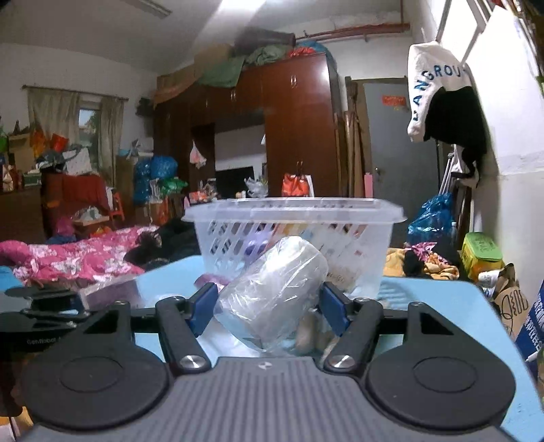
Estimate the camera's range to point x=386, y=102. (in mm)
The camera is 2198 mm from point x=386, y=102.
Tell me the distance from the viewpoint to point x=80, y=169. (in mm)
2290 mm from the camera.
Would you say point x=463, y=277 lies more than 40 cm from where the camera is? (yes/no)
yes
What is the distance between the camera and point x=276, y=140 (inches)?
Roughly 99.3 in.
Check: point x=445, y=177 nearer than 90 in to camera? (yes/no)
yes
